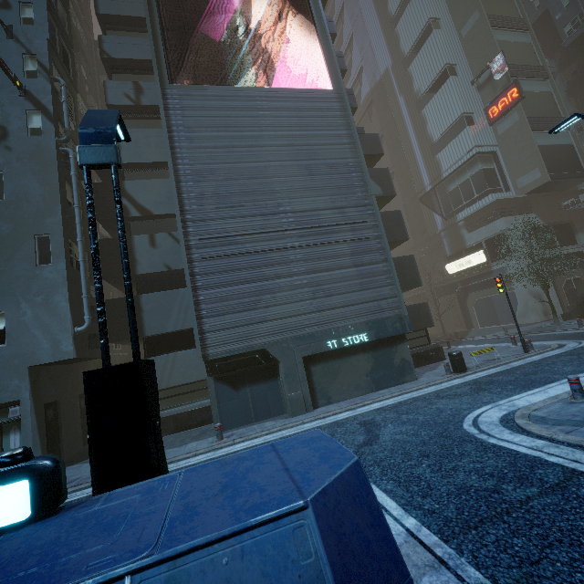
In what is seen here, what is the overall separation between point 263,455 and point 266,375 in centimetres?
1009

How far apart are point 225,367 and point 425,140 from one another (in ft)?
120

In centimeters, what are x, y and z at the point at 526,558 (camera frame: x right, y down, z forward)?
(263, 300, 328)

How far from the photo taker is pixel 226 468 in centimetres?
239

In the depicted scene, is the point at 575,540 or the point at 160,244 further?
the point at 160,244

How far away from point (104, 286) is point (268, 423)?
1639 cm

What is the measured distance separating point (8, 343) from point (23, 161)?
7752 mm

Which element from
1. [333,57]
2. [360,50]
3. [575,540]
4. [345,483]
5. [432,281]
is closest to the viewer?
[345,483]

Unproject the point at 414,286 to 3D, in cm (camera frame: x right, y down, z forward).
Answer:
(736, -30, 1752)

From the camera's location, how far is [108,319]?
43.8 ft

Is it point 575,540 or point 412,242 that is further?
point 412,242

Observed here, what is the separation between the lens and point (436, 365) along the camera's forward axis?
51.9 ft

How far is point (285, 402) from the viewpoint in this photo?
40.0 ft

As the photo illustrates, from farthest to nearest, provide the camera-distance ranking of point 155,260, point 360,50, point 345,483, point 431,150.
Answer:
point 360,50 > point 431,150 > point 155,260 > point 345,483

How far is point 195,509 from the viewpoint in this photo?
1.83 metres

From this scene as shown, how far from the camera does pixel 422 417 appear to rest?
846 cm

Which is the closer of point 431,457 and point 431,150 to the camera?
point 431,457

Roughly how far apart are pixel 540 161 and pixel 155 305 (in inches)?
1343

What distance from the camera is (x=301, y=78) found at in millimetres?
26906

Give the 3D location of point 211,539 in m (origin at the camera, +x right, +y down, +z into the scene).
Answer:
(-0.42, 1.29, 1.52)

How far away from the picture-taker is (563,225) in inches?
1173

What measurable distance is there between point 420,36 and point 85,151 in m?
44.3

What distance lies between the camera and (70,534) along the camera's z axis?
6.10 ft
